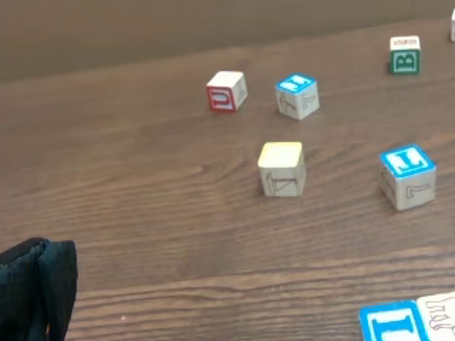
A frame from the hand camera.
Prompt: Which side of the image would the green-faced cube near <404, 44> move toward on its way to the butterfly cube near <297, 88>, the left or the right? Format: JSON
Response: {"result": "left"}

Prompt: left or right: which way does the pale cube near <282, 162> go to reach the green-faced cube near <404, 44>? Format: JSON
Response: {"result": "right"}

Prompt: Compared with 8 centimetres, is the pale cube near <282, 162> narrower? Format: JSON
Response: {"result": true}

